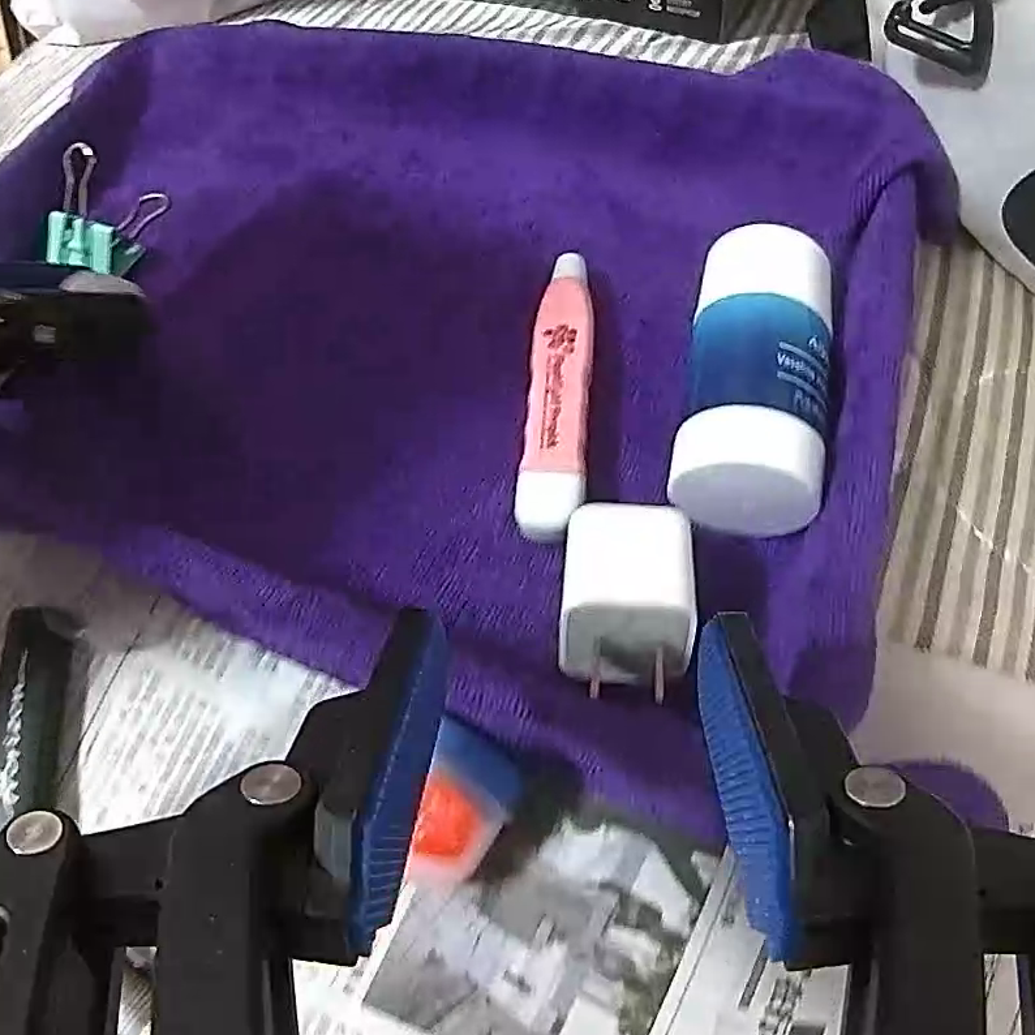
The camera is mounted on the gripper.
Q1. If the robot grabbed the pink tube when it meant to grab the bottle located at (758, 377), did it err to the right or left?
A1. left

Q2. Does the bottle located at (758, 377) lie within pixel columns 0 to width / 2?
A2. no

